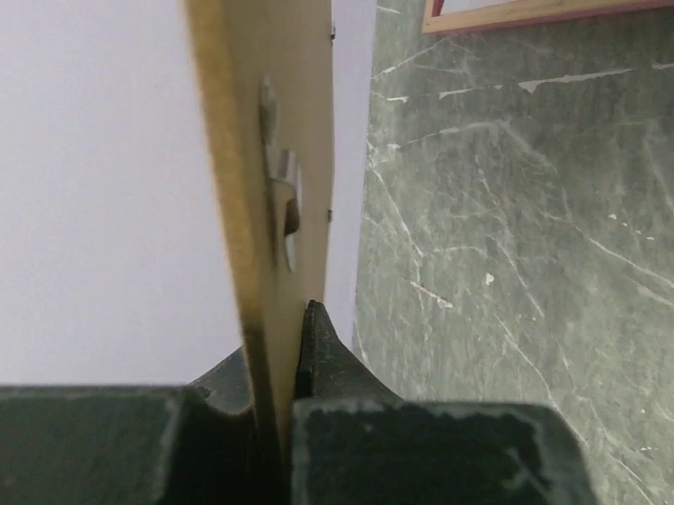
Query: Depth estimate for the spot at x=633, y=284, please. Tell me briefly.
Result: Roughly 0.321 m.
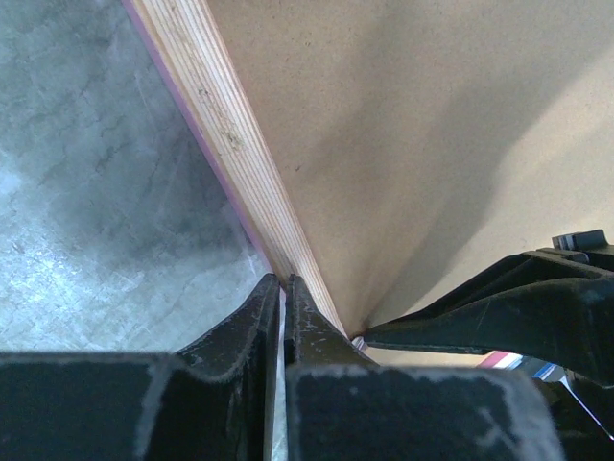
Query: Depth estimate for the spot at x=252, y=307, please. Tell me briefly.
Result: Roughly 0.107 m.
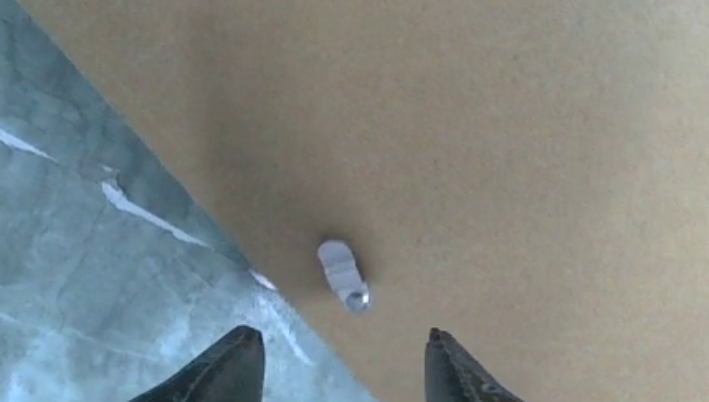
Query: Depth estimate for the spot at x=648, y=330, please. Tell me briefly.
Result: Roughly 0.180 m.
